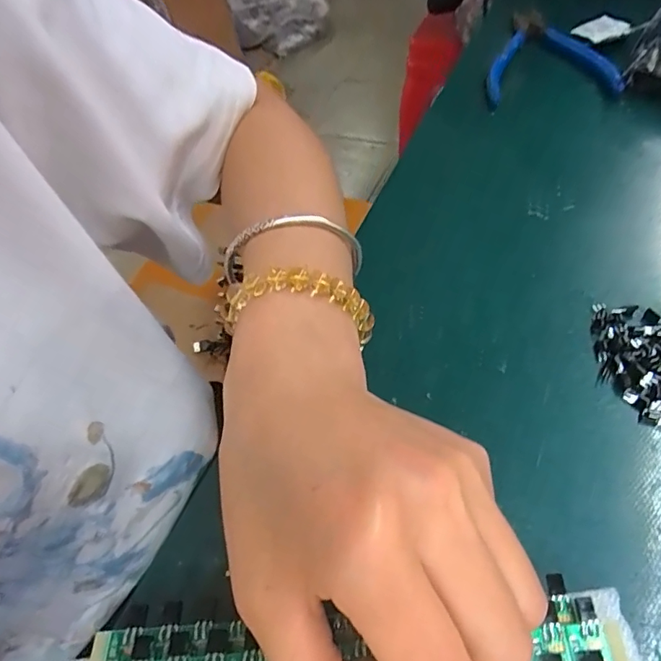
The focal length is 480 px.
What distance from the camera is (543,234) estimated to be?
28.5cm

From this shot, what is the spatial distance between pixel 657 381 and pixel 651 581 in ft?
0.294

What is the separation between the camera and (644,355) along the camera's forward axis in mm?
209

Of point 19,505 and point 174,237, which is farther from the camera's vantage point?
point 174,237

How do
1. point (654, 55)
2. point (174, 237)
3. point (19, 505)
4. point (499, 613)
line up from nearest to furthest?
point (499, 613) < point (19, 505) < point (174, 237) < point (654, 55)

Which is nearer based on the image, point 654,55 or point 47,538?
point 47,538

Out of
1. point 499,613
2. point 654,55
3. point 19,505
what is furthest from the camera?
point 654,55

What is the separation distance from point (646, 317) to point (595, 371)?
0.138 feet

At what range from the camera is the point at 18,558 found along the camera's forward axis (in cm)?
21.7

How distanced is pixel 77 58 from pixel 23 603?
236mm

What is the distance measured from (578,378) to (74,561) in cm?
26.1

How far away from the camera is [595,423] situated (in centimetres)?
19.6

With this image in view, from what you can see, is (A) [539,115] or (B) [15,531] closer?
(B) [15,531]

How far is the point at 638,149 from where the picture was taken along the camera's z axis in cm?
32.0

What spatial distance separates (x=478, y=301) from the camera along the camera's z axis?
26.5 centimetres

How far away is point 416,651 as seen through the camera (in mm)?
90

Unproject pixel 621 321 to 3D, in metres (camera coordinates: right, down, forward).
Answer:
(0.148, -0.003, 0.226)

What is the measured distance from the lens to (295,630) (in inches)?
4.50

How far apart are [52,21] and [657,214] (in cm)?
30.3

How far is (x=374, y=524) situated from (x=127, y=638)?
11.7cm

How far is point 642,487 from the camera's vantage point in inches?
6.72

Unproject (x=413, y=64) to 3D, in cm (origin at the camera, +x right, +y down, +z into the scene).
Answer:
(23.3, -65.4, 133.7)

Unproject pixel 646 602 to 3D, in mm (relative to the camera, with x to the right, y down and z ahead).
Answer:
(114, 98, 144)
